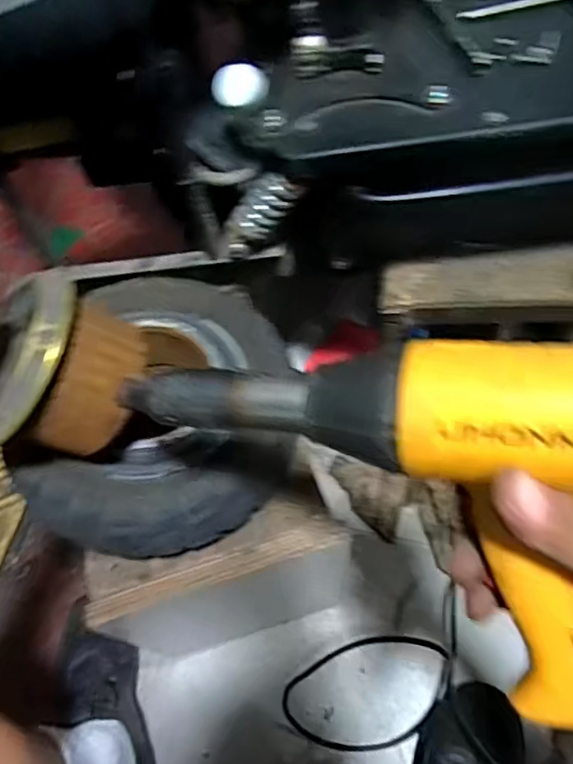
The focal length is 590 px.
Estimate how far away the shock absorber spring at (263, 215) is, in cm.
53.0
